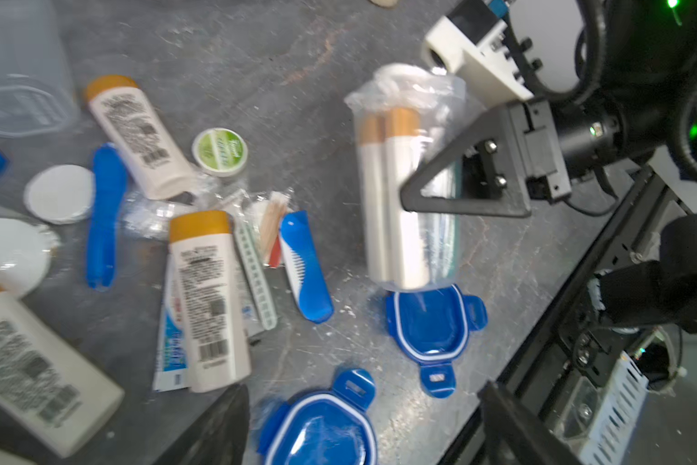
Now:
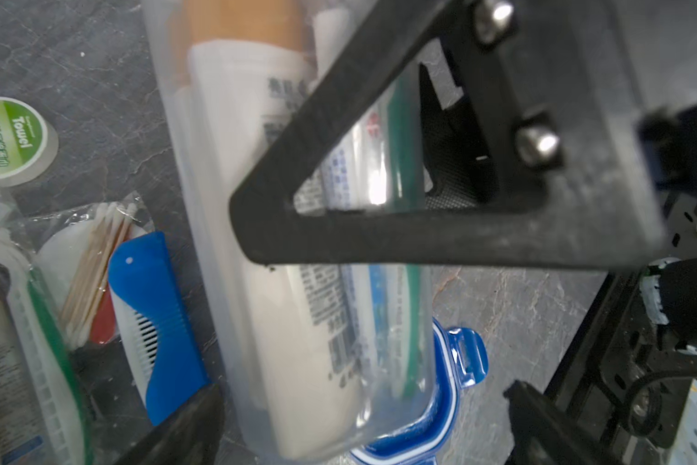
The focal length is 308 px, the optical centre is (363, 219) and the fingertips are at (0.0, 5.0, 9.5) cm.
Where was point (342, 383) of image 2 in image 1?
[425, 265]
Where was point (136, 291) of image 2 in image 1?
[293, 240]
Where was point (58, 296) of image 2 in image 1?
[256, 236]
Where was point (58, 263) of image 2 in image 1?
[253, 220]
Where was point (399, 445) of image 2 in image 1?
[431, 349]
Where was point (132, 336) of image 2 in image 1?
[291, 264]
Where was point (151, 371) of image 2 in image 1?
[301, 284]
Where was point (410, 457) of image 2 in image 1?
[437, 359]
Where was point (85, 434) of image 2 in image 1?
[274, 307]
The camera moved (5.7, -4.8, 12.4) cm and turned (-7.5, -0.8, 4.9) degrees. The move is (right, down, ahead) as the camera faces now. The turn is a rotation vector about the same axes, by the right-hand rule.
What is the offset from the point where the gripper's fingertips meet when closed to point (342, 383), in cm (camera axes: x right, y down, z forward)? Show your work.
In image 1: (425, 265)
Lens distortion: small
Without the rotation = (425, 265) rotated by (7.5, 0.8, -4.9) degrees = (431, 219)
Disparity in y = 219 - 383 = -164 px
Pixels from centre = 219 - 219 = 0 px
Depth = (focal length * move down - pixels from centre * move ahead) / disparity = (308 * (-4.8) - 0 * 12.4) / (-164) = (-1478.4 - 0) / (-164) = -1478.4 / (-164) = 9.0 cm
Right of the camera ≈ -0.6 cm
Down from the camera ≈ 4.5 cm
Offset = (right, down, depth) - fingertips = (-0.6, 4.5, 9.0) - (0.0, 5.0, 9.5) = (-0.6, -0.5, -0.5) cm
Is that point where the fingertips would close? yes
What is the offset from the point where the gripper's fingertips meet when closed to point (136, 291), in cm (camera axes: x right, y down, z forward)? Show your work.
In image 1: (293, 240)
Lens distortion: small
Without the rotation = (293, 240) rotated by (7.5, 0.8, -4.9) degrees = (298, 205)
Disparity in x = 298 - 136 = 162 px
Pixels from centre = 298 - 363 = -65 px
Depth = (focal length * move right - pixels from centre * move ahead) / disparity = (308 * 5.7 - (-65) * 12.4) / 162 = (1755.6 - (-806)) / 162 = 2561.6 / 162 = 15.8 cm
Right of the camera ≈ -11.6 cm
Down from the camera ≈ 3.4 cm
Offset = (right, down, depth) - fingertips = (-11.6, 3.4, 15.8) - (0.0, 5.0, 9.5) = (-11.6, -1.6, 6.3) cm
Is that point where the fingertips would close? no
